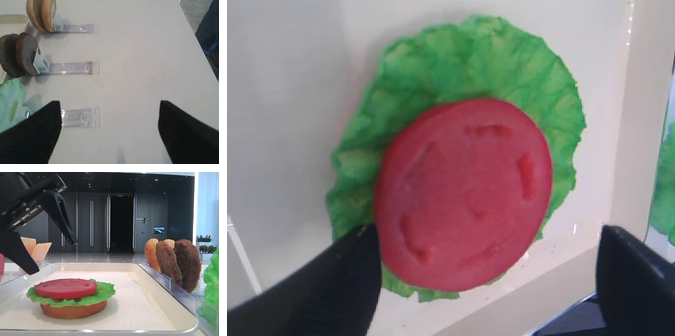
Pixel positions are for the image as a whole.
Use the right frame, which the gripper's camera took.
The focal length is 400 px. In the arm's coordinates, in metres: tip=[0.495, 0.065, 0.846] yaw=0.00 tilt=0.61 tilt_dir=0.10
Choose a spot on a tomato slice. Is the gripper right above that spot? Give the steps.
Tomato slice: at (464, 192)
Where the gripper would land: (436, 201)
Error right in the picture ≈ 0.013 m
Error up in the picture ≈ 0.001 m
Picture right, in the arm's axes = (cos(yaw), sin(yaw)) = (cos(0.00), sin(0.00)) = (1.000, 0.000)
Picture up, in the arm's axes = (-sin(yaw), cos(yaw)) = (0.000, 1.000)
Move = error right · picture right + error up · picture up = 0.013 · (1.000, 0.000) + 0.001 · (0.000, 1.000) = (0.013, 0.001) m
Target = tip + move = (0.495, 0.065) + (0.013, 0.001) = (0.508, 0.066) m
Length of the move = √(0.013² + 0.001²) = 0.013 m
Lined up (within 0.02 m)? 0.013 < 0.02, so yes
